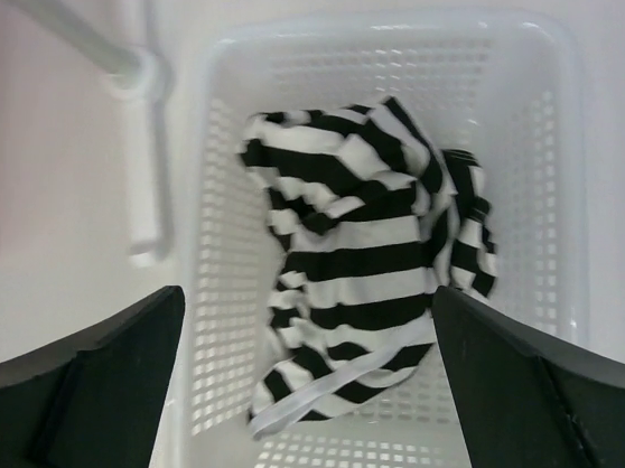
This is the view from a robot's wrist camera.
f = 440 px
**Please estimate the fingertips' distance from the cloth at pixel (x=379, y=213). Use cm.**
16.2 cm

**For alignment with the basket at pixel (x=488, y=78), is a left correction of the hand required?**
no

